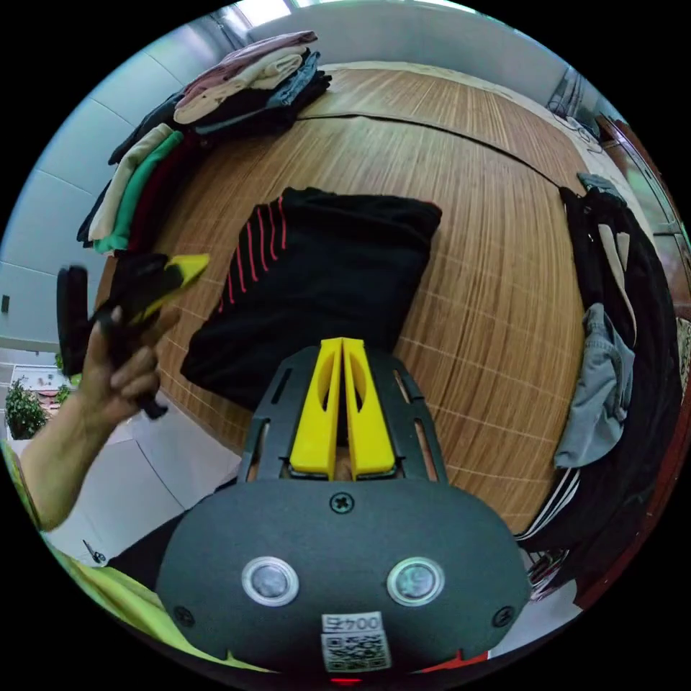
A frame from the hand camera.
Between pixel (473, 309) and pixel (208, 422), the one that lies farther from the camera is pixel (208, 422).
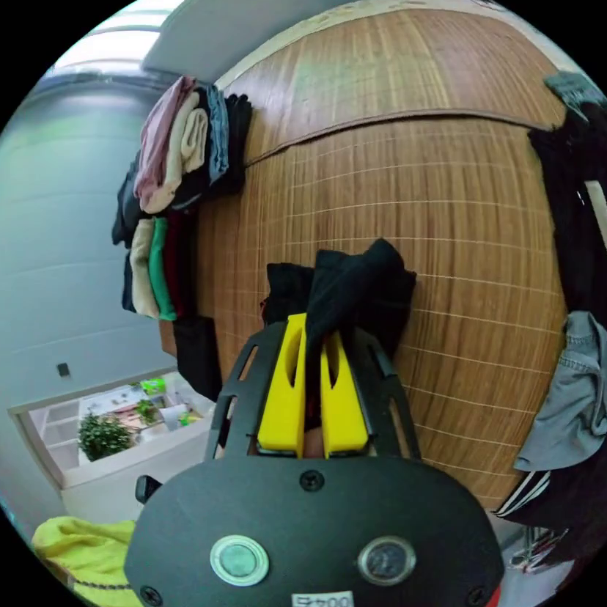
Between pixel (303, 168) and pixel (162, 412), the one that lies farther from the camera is pixel (162, 412).
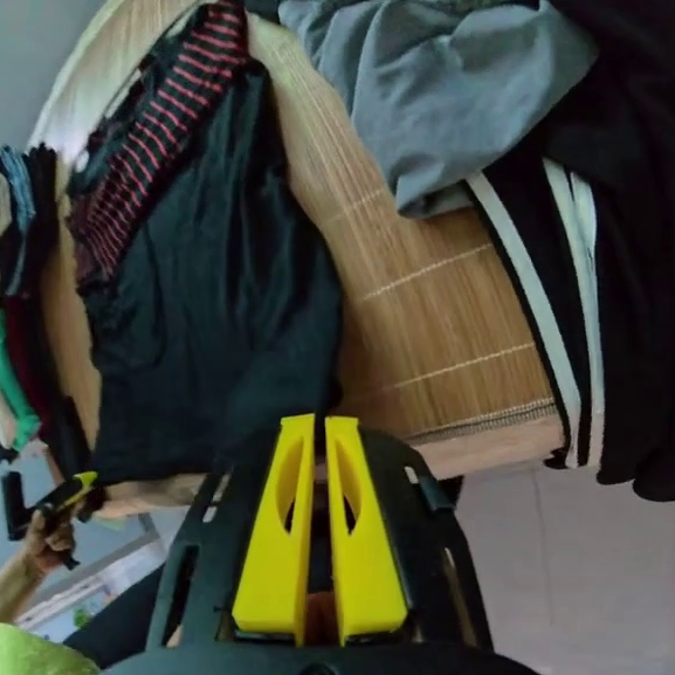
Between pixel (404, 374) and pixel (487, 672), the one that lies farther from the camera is pixel (404, 374).
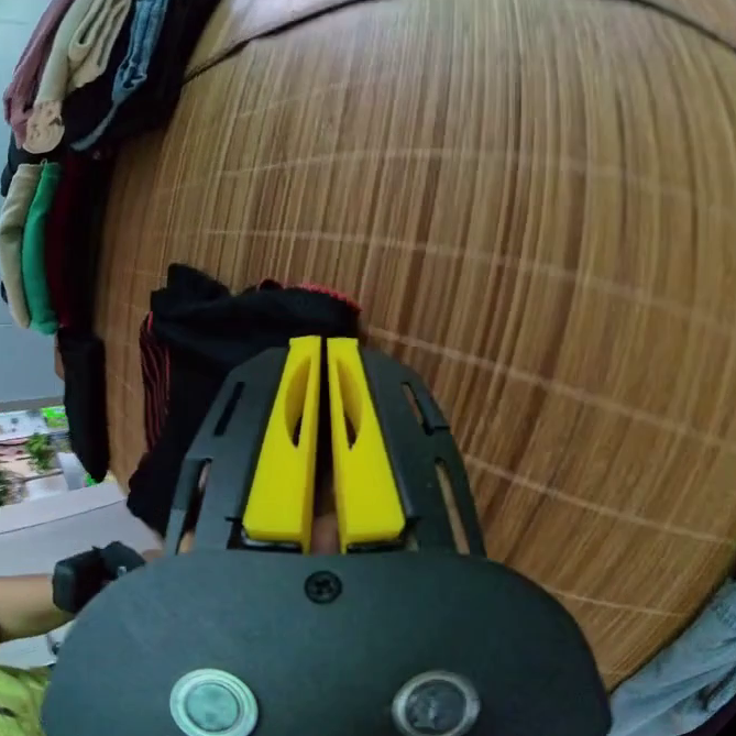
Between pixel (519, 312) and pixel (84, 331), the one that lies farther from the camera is pixel (84, 331).
